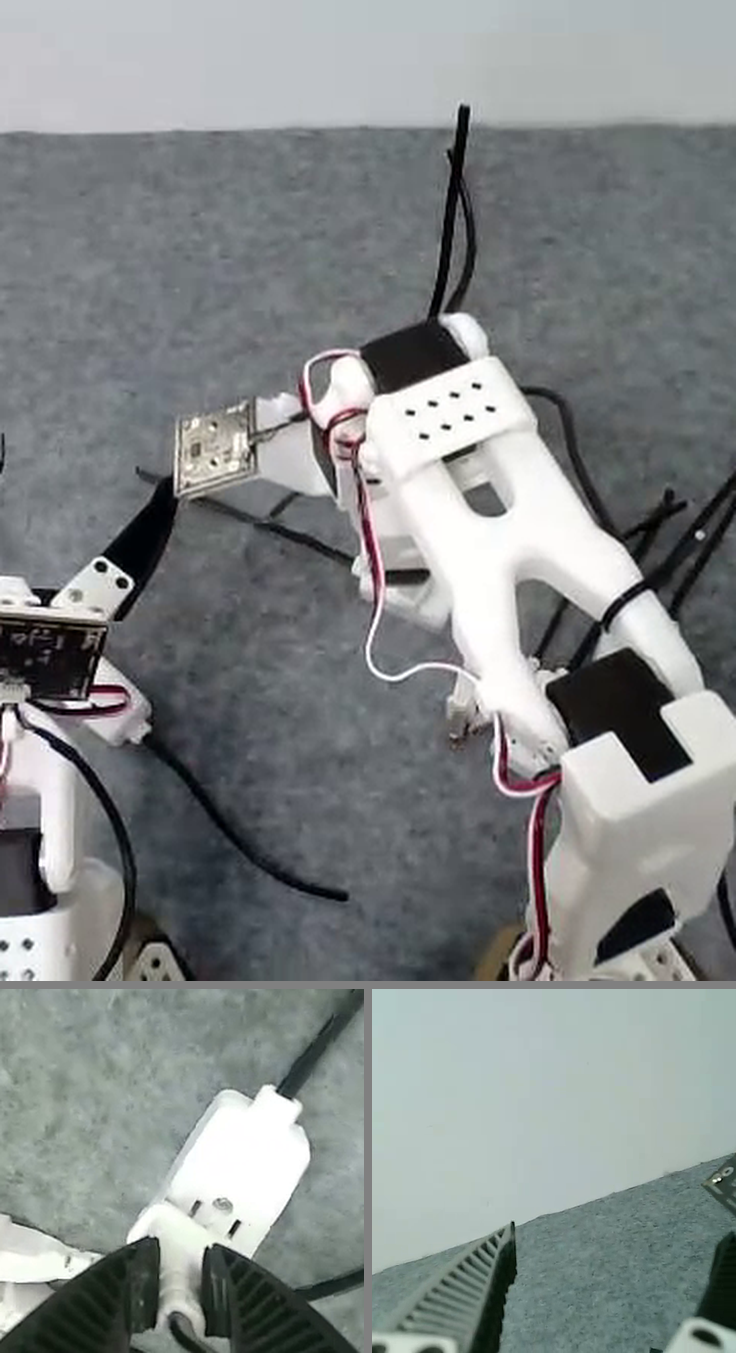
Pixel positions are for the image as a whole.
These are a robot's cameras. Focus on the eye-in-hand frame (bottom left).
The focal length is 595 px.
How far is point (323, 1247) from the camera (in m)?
0.183
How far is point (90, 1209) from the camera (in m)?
0.180
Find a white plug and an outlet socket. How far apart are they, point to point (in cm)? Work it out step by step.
White plug: at (178, 1242), depth ≈ 13.9 cm
Outlet socket: at (232, 1169), depth ≈ 14.2 cm
Gap in the image plane ≈ 2.1 cm
Depth gap = 14.2 - 13.9 = 0.3 cm
Total distance = √(gap in the image plane² + depth gap²) = √(2.1² + 0.3²) = 2.1 cm
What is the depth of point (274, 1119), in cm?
14.1
